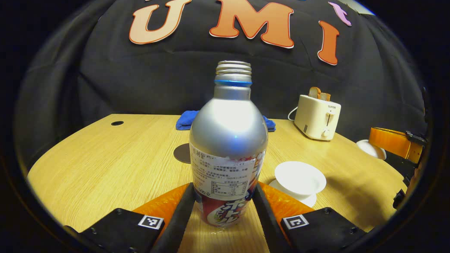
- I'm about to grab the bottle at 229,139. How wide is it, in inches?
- 2.1 inches
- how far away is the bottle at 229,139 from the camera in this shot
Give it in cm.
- 8.1 centimetres
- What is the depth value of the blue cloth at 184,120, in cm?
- 41.2 centimetres
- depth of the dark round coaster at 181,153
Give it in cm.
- 27.8 centimetres
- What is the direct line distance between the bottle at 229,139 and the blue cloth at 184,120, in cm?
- 35.1 centimetres
